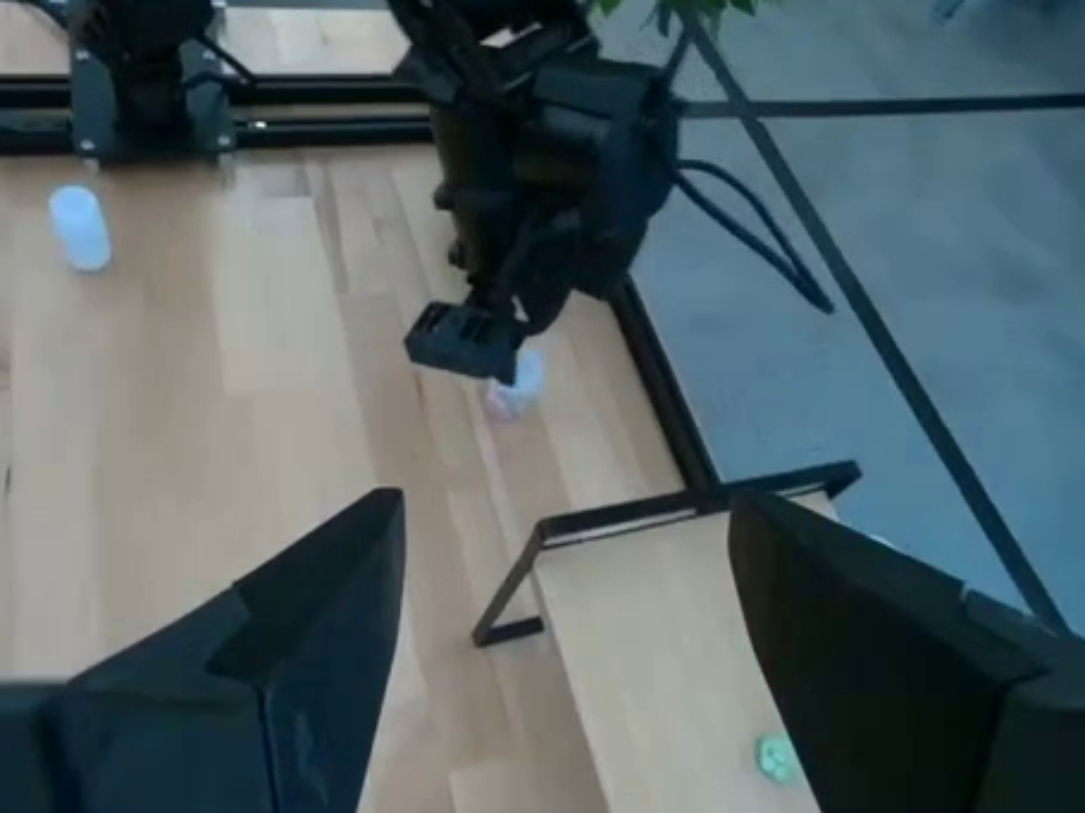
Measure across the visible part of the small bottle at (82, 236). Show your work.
True size ≈ 6.5 cm
Edges: (68, 188), (92, 270)
Size in the image = sqrt((92 - 68)^2 + (270 - 188)^2) = 85 px
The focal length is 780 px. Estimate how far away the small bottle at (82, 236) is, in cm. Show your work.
Depth = focal length * true size / size in the image = 780 * 6.5 / 85 = 59.6 cm
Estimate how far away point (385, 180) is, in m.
0.713
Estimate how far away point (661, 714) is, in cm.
38.3
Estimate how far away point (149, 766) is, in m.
0.042
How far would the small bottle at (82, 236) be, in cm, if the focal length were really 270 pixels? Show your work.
Depth = focal length * true size / size in the image = 270 * 6.5 / 85 = 20.6 cm
